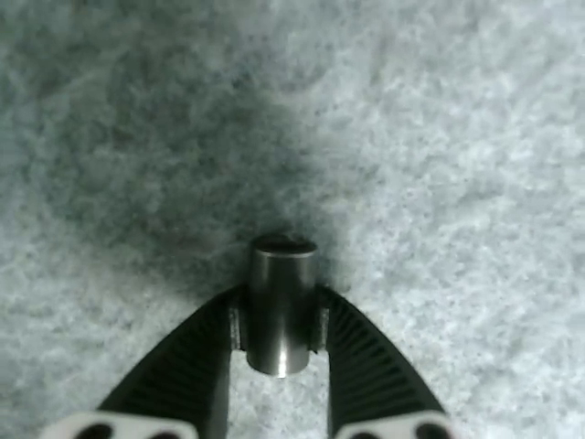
(1) What depth does the camera see the sleeve at <281, 294> at? Reply in plain English.
Solution: The camera is 10.1 cm from the sleeve at <281, 294>.
(2) Distance between the sleeve at <281, 294> and the surface at <534, 216> please
Reply in plain English.
Solution: About 7.2 cm, straight-line.
(3) Tell me the distance between the camera and the surface at <206, 227>. Reply in plain English.
Solution: Around 11.1 cm.
(4) Guess how far the surface at <516, 84> is from the lens. Reply in plain English.
Solution: 10.3 cm or so.
(5) Next, the distance between the surface at <524, 114> and the surface at <206, 227>. Reply in plain English.
Solution: Around 8.7 cm, point to point.
(6) How far back from the lens is the surface at <534, 216>? Reply in plain English.
Solution: I'd estimate 11.4 cm.
